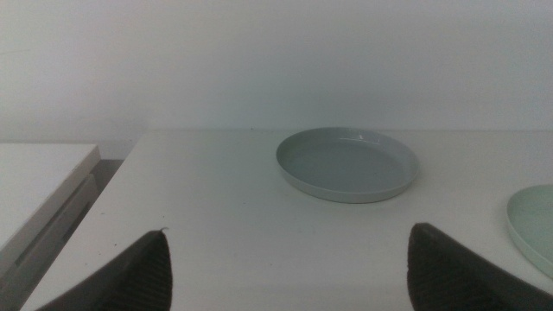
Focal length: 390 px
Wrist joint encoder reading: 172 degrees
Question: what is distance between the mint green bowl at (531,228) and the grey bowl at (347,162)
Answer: 22.1 cm

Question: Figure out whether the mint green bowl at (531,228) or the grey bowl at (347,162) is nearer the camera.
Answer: The mint green bowl

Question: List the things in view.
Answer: Two shallow round dishes, a white tabletop, a pale wall, a white surface at the left and two dark gripper fingers.

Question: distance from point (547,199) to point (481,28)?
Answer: 27.0 cm

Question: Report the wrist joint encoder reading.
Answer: The wrist joint encoder reads 172 degrees.

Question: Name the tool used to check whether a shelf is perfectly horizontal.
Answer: A spirit level.

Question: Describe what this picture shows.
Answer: Two shallow, round grey-green dishes sit on a white surface in front of a plain pale wall, with dark gripper fingers at the bottom of the view.

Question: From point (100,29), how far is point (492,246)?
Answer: 56.7 cm

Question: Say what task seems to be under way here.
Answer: No clear task is visible; the open gripper is just facing a table with two empty-looking dishes.

